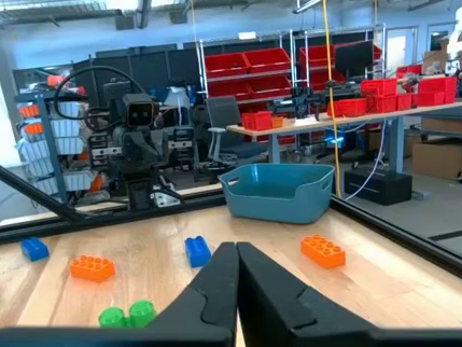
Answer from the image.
Project the centers of the orange block seen at (322, 251) and the two-stud green block seen at (142, 313) onto the image's horizontal axis. Which end of the resulting interval, right or left, comes from the orange block seen at (322, 251)?
[a] left
[b] right
-> [b]
Is 'go left' good advice for getting the gripper to the two-stud green block seen at (142, 313), judging by the camera view?
[a] no
[b] yes
-> [b]
Suppose the image is mirrored top-to-bottom; is the blue block seen at (197, 251) then positioned lower in it than the two-stud green block seen at (142, 313)?
[a] no
[b] yes
-> [b]
Counting items across the picture from one side, which side, left or right, should you count from for the blue block seen at (197, 251) to be counted before the orange block seen at (322, 251)?
[a] right
[b] left
-> [b]
Once the picture is rotated 180 degrees, which would have the larger top-origin y pixel value, the two-stud green block seen at (142, 313) or the blue block seen at (197, 251)?
[a] the blue block
[b] the two-stud green block
-> [a]
